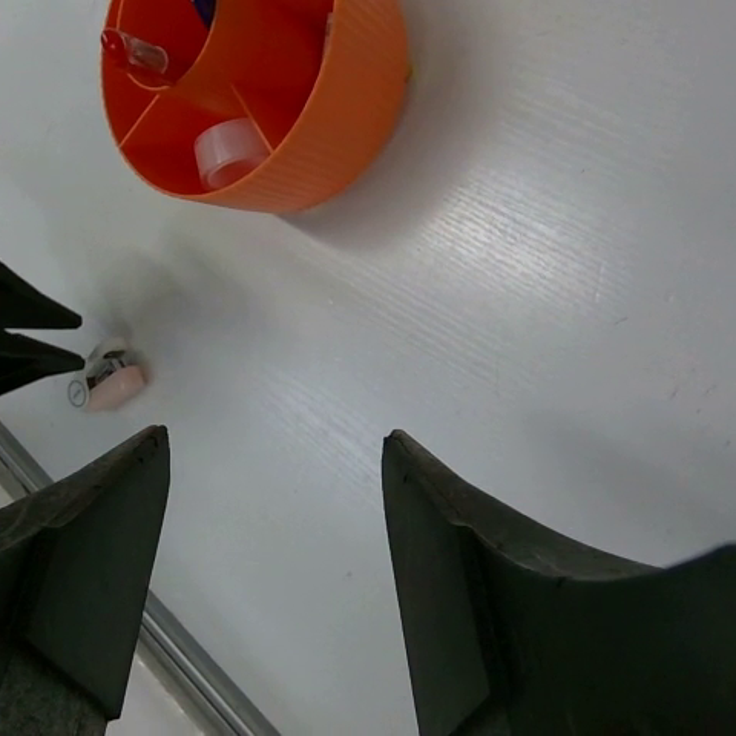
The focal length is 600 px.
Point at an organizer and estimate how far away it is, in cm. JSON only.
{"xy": [315, 115], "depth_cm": 25.5}
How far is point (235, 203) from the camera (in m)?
0.30
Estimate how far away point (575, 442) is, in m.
0.29
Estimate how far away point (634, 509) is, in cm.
27.7
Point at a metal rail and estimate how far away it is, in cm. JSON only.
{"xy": [193, 675], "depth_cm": 45.3}
